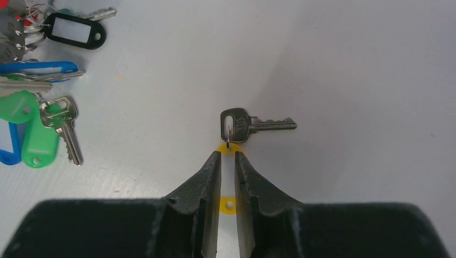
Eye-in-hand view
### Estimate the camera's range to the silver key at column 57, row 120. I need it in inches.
6.6 inches.

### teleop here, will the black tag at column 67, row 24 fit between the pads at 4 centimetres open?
Yep.

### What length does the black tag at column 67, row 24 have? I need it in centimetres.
5.0 centimetres.

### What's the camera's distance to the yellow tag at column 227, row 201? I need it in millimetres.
160 millimetres.

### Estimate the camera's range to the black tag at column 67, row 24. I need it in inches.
7.0 inches.

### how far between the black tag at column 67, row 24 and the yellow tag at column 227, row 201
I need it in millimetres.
181 millimetres.

